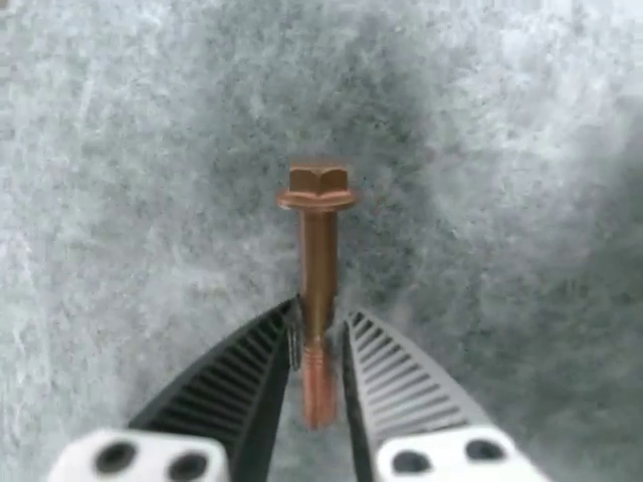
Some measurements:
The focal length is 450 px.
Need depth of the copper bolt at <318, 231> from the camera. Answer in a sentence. In this image, the depth of the copper bolt at <318, 231> is roughly 123 millimetres.
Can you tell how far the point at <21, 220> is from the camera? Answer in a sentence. The range from the camera to the point at <21, 220> is 199 millimetres.
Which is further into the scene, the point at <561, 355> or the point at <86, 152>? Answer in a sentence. Between the point at <561, 355> and the point at <86, 152>, the more distant from the lens is the point at <86, 152>.
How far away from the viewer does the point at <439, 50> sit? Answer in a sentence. The depth of the point at <439, 50> is 149 millimetres.
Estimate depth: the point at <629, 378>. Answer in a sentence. The z-distance from the camera to the point at <629, 378> is 138 millimetres.
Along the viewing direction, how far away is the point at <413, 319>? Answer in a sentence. The estimated depth of the point at <413, 319> from the camera is 155 millimetres.
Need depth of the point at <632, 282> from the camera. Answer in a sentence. Seen from the camera, the point at <632, 282> lies at a depth of 136 millimetres.
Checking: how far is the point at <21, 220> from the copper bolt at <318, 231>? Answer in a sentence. The distance from the point at <21, 220> to the copper bolt at <318, 231> is 151 millimetres.
